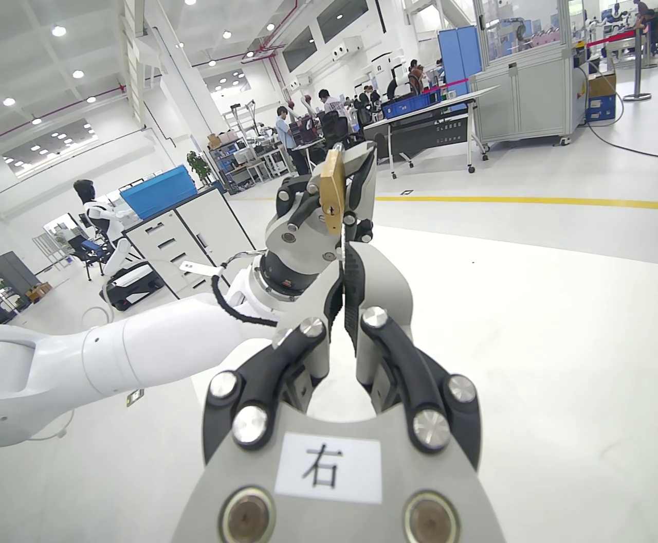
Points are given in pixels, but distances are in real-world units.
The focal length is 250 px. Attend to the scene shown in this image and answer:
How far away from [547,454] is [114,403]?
2.563 meters

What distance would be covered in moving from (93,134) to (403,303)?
7.325m

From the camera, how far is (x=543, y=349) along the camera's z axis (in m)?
0.296

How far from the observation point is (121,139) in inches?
190.03

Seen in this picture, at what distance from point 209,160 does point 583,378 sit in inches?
230.30

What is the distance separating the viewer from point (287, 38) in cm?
566.3

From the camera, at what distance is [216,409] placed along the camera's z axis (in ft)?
0.210

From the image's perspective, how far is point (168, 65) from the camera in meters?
3.898

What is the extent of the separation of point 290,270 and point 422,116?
10.144 feet

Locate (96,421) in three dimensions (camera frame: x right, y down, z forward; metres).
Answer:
(-1.751, 1.187, 1.624)

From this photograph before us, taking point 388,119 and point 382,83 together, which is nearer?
point 388,119

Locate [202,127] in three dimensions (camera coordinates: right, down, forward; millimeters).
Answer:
(-2470, -2482, 4491)

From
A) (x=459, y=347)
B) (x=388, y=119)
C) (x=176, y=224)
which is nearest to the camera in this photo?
(x=459, y=347)

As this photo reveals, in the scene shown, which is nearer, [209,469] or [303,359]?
[209,469]

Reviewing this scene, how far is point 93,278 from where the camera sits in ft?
12.338

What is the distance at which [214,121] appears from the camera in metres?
4.551

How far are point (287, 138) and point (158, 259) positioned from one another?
3.073 meters

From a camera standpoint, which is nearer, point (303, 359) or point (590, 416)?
point (303, 359)

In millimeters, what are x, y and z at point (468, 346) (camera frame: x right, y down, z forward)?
(184, 119, 336)

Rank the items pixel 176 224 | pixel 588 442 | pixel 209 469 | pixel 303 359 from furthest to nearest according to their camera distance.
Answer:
pixel 176 224
pixel 588 442
pixel 303 359
pixel 209 469

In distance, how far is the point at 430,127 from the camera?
2705 mm

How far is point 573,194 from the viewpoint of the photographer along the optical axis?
64.60 inches

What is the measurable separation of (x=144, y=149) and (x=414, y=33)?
5.923 m
